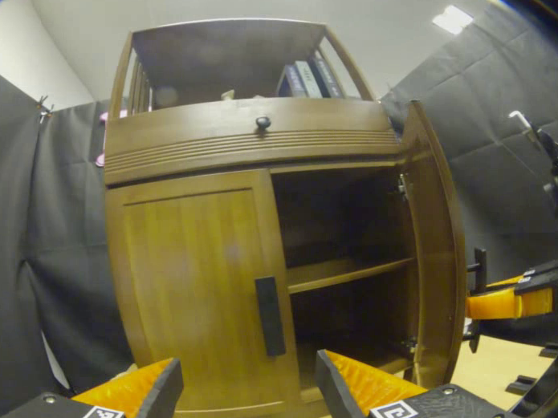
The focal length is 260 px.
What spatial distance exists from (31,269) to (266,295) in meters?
1.000

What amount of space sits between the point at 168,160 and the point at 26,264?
2.898 feet

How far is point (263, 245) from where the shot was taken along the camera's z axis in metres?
0.417

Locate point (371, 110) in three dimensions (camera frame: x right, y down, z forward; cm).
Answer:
(21.9, -26.0, 53.0)

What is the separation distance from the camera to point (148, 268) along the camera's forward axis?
368 millimetres

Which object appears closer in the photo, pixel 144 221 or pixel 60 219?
pixel 144 221

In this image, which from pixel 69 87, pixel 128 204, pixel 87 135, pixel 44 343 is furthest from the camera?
pixel 69 87

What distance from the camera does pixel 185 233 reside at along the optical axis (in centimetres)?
39.4

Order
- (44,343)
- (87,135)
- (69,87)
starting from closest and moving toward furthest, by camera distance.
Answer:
(44,343) < (87,135) < (69,87)

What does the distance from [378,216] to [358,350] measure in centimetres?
42.3

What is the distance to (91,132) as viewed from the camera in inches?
36.92

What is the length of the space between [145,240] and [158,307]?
131 millimetres

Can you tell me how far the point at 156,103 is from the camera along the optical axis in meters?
0.864

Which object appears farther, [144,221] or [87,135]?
[87,135]

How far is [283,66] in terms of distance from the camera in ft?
2.850

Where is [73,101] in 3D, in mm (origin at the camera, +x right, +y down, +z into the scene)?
(-1880, -1253, 1660)

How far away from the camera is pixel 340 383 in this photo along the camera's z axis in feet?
0.318

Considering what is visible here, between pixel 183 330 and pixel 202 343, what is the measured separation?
0.143 feet

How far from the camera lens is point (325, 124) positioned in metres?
0.495

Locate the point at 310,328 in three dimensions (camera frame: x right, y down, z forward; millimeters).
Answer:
(117, 451, 775)

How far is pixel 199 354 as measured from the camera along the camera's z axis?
1.182ft

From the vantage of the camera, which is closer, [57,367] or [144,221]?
[144,221]

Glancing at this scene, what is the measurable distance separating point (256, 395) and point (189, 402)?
0.133 m
